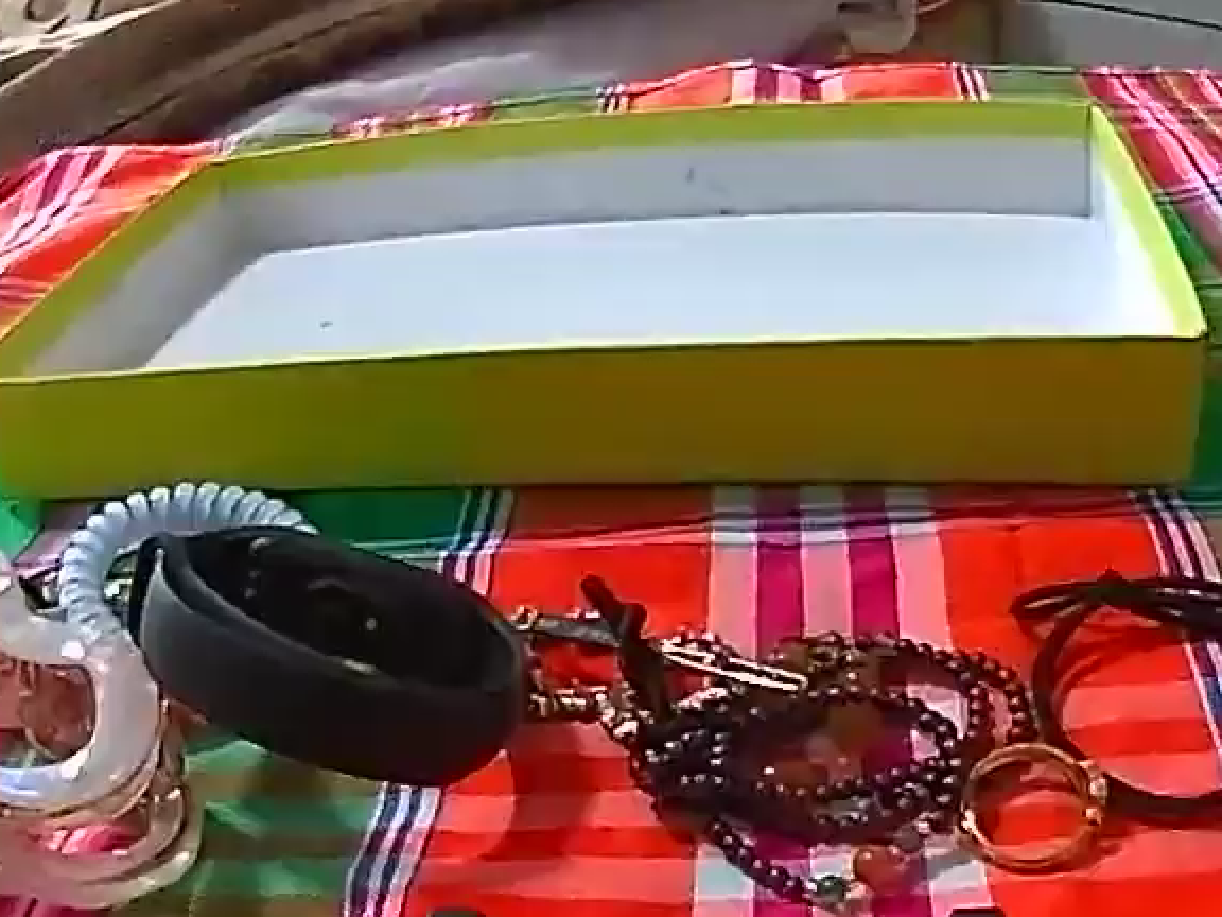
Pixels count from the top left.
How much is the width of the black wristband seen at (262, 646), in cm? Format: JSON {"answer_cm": 6.1}
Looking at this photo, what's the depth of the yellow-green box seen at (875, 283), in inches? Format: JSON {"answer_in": 12.9}
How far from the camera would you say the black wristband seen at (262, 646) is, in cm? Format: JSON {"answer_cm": 17.5}
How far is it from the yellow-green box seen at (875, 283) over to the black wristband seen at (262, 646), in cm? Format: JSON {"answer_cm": 20.6}
